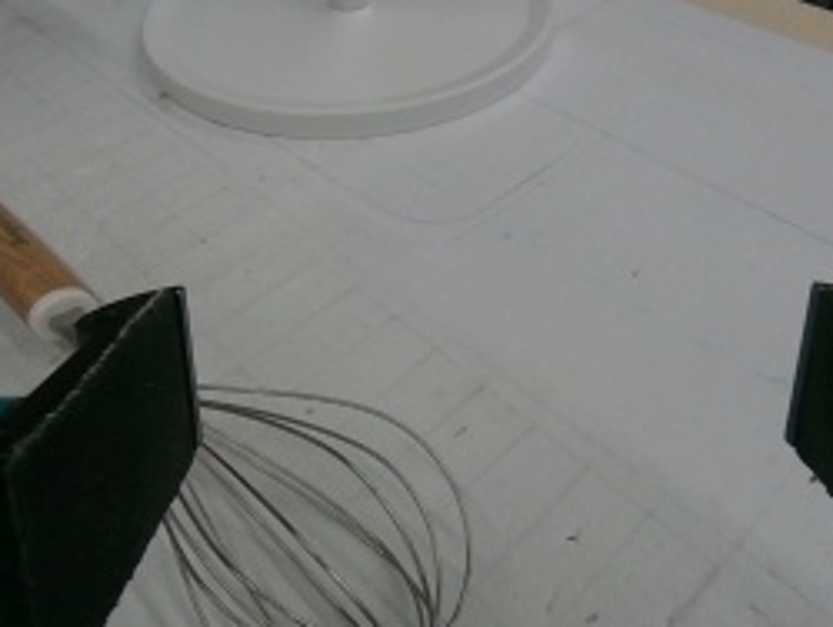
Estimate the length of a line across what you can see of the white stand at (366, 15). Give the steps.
Actual size ~ 20.3 cm
Edges: (148, 15), (551, 15)
Apparent size = 551 - 148 = 403 px
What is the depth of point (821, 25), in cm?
36.2
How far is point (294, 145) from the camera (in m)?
0.303
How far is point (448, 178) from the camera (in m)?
0.283
